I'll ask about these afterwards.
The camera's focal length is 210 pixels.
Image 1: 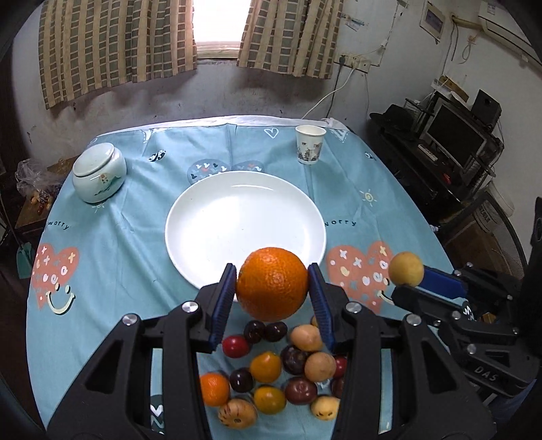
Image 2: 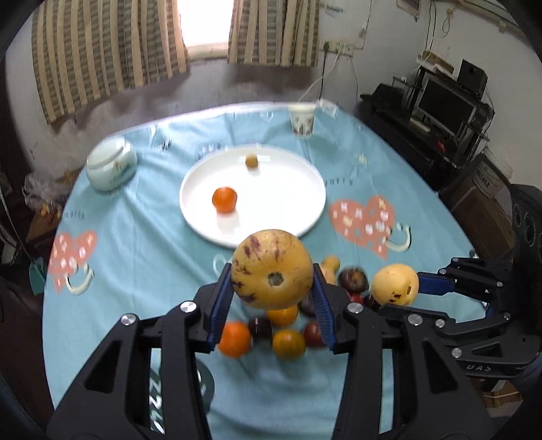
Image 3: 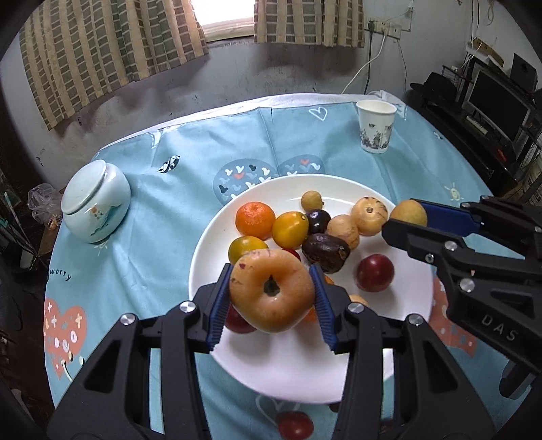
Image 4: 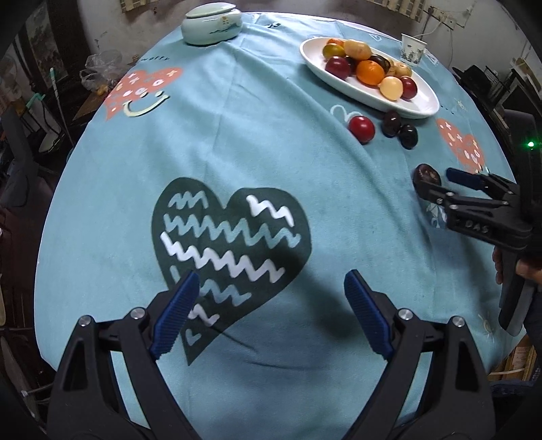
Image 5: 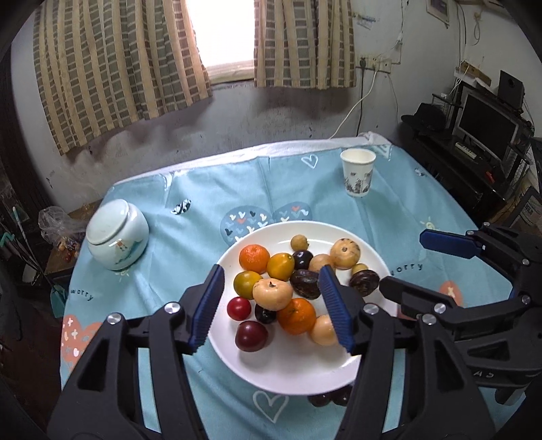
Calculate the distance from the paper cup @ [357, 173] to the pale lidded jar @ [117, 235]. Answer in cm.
About 44.4 centimeters.
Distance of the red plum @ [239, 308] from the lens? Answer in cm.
That's 23.5 centimeters.
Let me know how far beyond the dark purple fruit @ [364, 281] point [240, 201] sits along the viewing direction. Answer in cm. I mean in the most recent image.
Looks like 17.2 centimeters.
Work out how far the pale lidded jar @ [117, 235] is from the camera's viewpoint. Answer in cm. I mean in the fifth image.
Around 27.8 centimeters.
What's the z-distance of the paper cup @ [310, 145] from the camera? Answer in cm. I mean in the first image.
Around 45.2 centimeters.
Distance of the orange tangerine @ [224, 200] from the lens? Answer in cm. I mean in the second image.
Maybe 31.7 centimeters.
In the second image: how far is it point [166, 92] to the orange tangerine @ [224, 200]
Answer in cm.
It comes to 93.5 centimeters.
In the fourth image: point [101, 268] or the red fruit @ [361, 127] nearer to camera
It looks like point [101, 268] is nearer.
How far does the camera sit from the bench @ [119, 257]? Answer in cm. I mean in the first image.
It's 26.8 centimeters away.
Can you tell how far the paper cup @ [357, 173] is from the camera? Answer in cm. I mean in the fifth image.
It's 36.4 centimeters away.
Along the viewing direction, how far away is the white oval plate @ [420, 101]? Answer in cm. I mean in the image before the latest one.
Estimated at 25.5 centimeters.
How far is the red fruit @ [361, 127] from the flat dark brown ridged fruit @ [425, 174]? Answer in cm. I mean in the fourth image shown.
roughly 9.2 centimeters
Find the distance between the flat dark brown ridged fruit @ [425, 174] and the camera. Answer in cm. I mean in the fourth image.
Depth: 18.5 centimeters.
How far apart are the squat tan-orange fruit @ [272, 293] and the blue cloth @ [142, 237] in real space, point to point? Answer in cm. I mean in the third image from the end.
Close to 23.8 centimeters.
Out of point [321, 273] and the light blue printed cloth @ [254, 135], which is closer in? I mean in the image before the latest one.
That would be point [321, 273].
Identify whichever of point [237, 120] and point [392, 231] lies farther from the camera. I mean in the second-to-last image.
Point [237, 120] is further.
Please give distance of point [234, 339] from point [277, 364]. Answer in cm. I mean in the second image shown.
My estimate is 6.7 centimeters.
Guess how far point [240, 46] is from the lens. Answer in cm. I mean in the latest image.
Somewhere near 68.3 centimeters.
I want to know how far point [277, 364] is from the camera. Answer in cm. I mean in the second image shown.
It's about 20.5 centimeters away.
